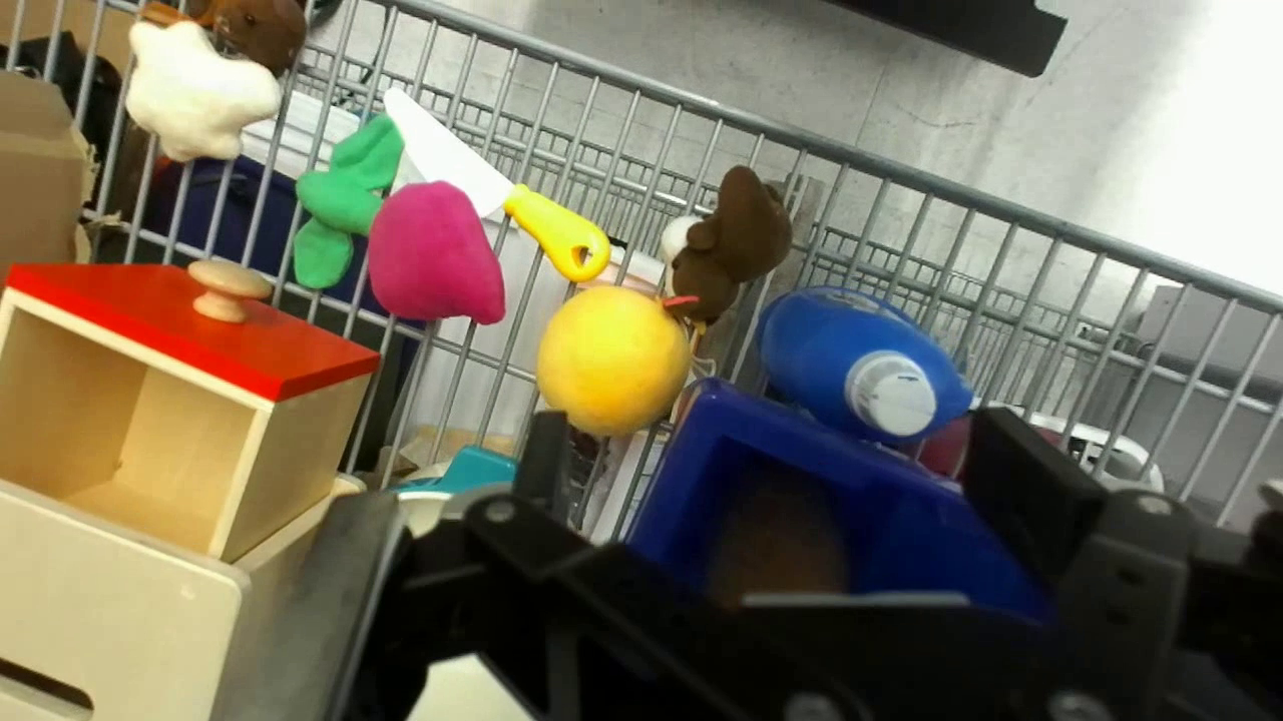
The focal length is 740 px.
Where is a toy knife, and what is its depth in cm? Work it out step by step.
Pixel: (555, 234)
Edges: (400, 133), (600, 272)
Apparent size = sqrt((600 - 400)**2 + (272 - 133)**2) = 244 px
Physical size ~ 11.5 cm
Distance from the camera = focal length * physical size / apparent size = 740 * 11.5 / 244 = 34.9 cm
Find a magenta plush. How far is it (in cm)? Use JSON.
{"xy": [433, 249], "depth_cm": 31.4}
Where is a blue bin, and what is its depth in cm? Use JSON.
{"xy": [767, 415], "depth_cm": 21.9}
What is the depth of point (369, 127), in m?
0.341
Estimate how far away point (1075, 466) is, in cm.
13.0
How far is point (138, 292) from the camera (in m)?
0.306
